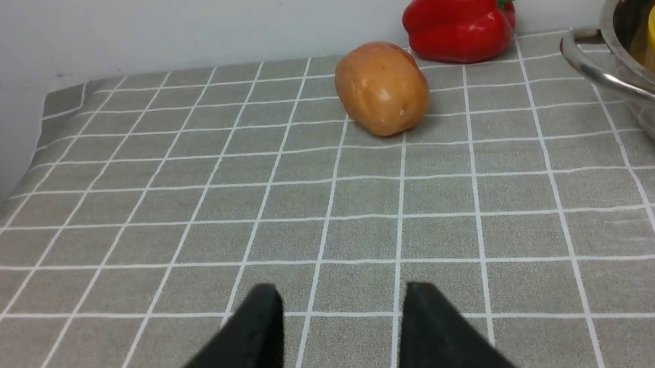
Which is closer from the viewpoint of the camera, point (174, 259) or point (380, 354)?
point (380, 354)

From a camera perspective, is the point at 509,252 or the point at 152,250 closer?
the point at 509,252

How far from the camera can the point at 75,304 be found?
1.160 feet

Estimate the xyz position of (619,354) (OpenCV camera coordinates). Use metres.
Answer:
(0.134, 0.078, 0.276)

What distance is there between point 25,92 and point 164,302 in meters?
0.405

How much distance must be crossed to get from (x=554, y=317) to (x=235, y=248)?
0.612 feet

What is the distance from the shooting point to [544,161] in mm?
391

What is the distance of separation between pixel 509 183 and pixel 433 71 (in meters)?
0.161

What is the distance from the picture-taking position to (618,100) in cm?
43.0

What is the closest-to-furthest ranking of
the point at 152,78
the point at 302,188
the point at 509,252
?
the point at 509,252
the point at 302,188
the point at 152,78

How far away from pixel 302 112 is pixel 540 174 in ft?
0.642

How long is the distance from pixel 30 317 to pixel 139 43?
0.320 meters

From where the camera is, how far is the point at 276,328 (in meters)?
0.101

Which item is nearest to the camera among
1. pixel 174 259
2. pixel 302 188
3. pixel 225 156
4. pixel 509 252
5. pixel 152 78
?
pixel 509 252

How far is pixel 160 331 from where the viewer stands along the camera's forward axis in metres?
0.328

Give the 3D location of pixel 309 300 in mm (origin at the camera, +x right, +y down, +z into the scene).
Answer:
(-10, 64, 328)

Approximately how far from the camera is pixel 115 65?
0.605 meters

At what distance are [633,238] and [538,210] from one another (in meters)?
0.052

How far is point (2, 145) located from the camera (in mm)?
688

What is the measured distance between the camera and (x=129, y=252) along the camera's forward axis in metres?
0.384

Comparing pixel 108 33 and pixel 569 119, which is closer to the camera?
pixel 569 119

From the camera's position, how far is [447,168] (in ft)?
1.313

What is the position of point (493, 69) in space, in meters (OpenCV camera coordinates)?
(0.137, -0.095, 0.494)
